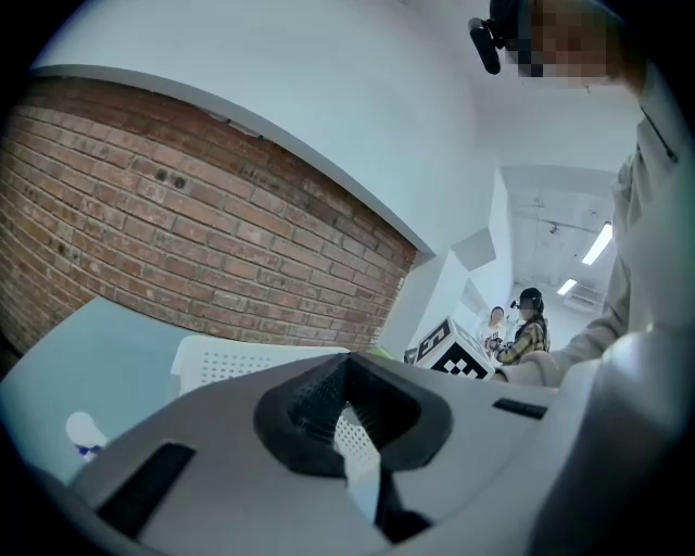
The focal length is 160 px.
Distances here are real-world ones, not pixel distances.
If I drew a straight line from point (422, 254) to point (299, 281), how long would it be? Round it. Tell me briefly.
Around 69 cm, point to point.
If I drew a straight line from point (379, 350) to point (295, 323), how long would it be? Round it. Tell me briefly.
Around 37 cm, point to point.
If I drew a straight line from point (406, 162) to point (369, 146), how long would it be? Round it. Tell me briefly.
Around 19 cm, point to point.
